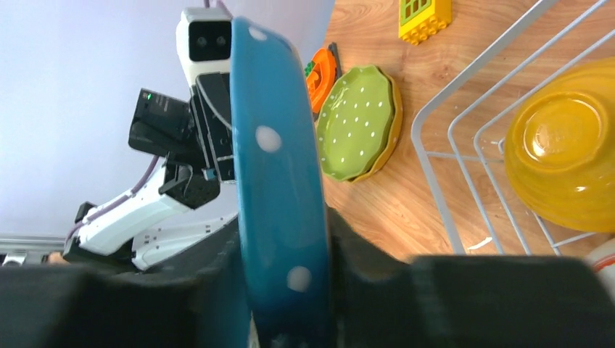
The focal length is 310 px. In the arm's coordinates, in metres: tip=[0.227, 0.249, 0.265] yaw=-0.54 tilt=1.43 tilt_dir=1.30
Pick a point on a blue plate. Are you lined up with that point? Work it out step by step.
Blue plate: at (283, 220)
Where the gripper would land, going straight down: (564, 246)
Gap right in the image ≈ 0.057 m (measured in the arm's xy plane; from this camera angle, the point appears left of the landing spot)
Gap up in the image ≈ -0.022 m (measured in the arm's xy plane; from this camera angle, the point appears above the landing spot)
Image right, in the arm's axes = (cos(yaw), sin(yaw)) = (cos(-0.54), sin(-0.54)) = (0.858, -0.514)
Image up, in the arm's axes = (-sin(yaw), cos(yaw)) = (0.514, 0.858)
Move = gap right × image right + gap up × image up = 0.057 × (0.858, -0.514) + (-0.022) × (0.514, 0.858) = (0.038, -0.048) m
Target = tip + move = (0.227, 0.249) + (0.038, -0.048) = (0.265, 0.201) m
Length of the move = √(0.038² + (-0.048)²) = 0.061 m
Lined up (within 0.02 m)? 0.061 ≥ 0.02, so no
